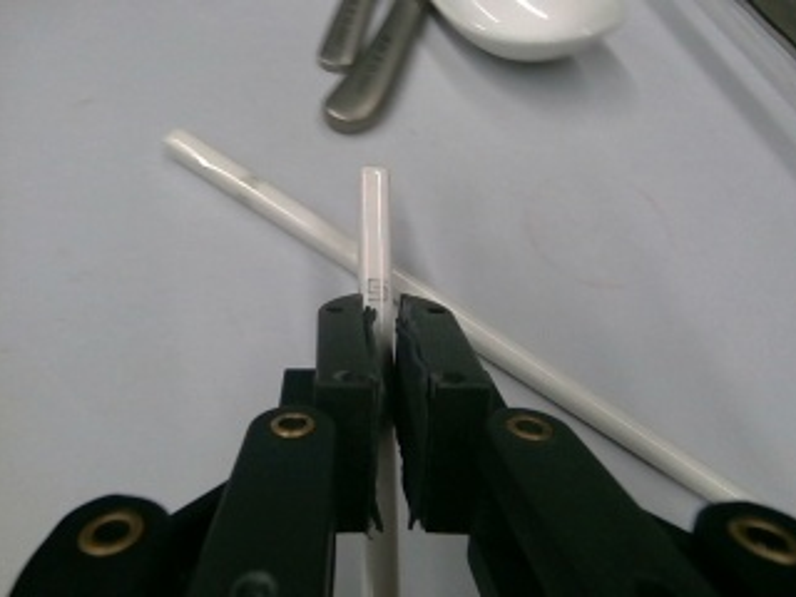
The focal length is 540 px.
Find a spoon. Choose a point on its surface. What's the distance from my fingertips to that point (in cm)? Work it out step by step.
Where the fingertips would meet: at (368, 330), depth ≈ 11.2 cm
Spoon: at (526, 31), depth ≈ 16.3 cm
Forward = object depth - fingertip depth = 16.3 - 11.2 = 5.1 cm
Right of the fingertips ≈ 5.2 cm
Down from the fingertips ≈ -8.8 cm
Distance = sqrt(forward^2 + right^2 + down^2) = sqrt(5.1^2 + 5.2^2 + (-8.8)^2) = 11.4 cm
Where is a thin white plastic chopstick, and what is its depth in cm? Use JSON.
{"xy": [210, 165], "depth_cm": 15.8}
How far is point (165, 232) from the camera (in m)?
0.150
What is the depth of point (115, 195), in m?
0.156
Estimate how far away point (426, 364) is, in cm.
7.7
